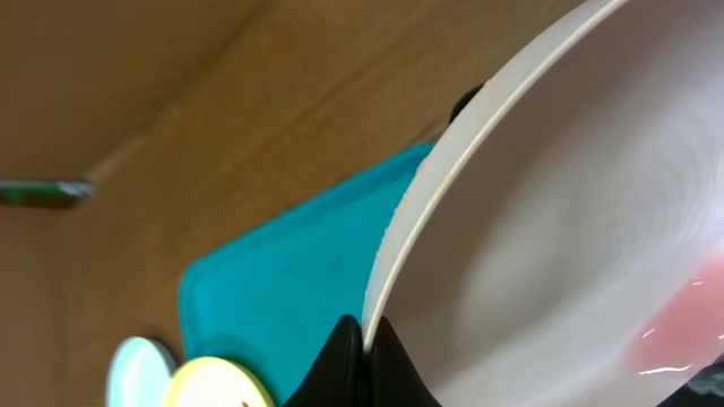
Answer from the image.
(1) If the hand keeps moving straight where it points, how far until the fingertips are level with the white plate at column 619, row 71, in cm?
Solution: 2.5
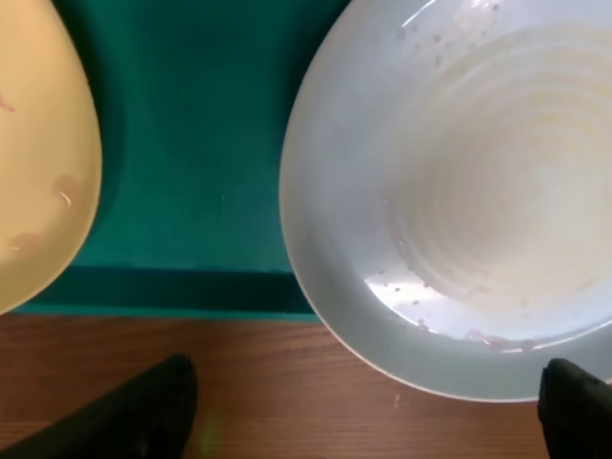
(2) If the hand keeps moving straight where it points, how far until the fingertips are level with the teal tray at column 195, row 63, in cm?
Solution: 7.5
